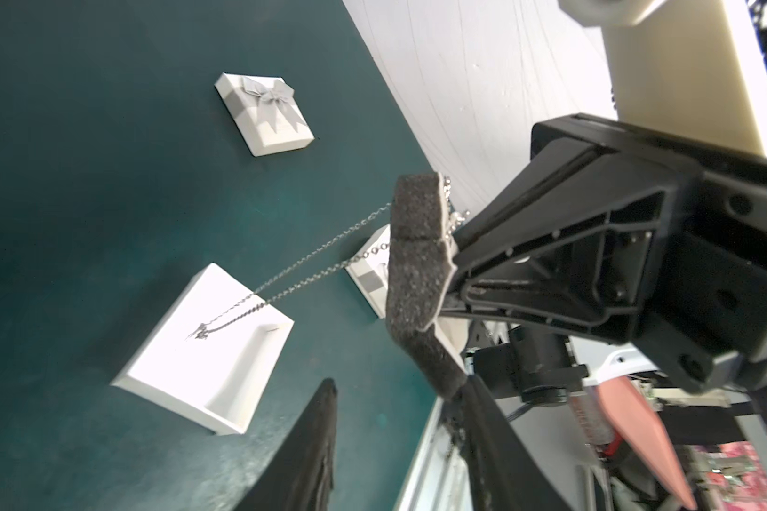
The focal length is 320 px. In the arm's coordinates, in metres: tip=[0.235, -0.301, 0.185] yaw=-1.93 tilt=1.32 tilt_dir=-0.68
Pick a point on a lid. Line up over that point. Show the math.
Lid: at (266, 113)
Going straight down, the gripper lands at: (164, 447)
Error right in the picture ≈ -0.029 m (measured parallel to the ground, though from here the point appears right of the landing spot)
Error up in the picture ≈ 0.257 m
Picture right, in the arm's axes = (cos(yaw), sin(yaw)) = (cos(-1.93), sin(-1.93)) = (-0.352, -0.936)
Picture up, in the arm's axes = (-sin(yaw), cos(yaw)) = (0.936, -0.352)
Move = error right · picture right + error up · picture up = -0.029 · (-0.352, -0.936) + 0.257 · (0.936, -0.352) = (0.251, -0.063) m
New position = tip + move = (0.235, -0.301) + (0.251, -0.063) = (0.486, -0.364) m
Distance to move = √(0.251² + (-0.063)²) = 0.259 m
Already lined up (within 0.02 m)? 0.259 ≥ 0.02, so no
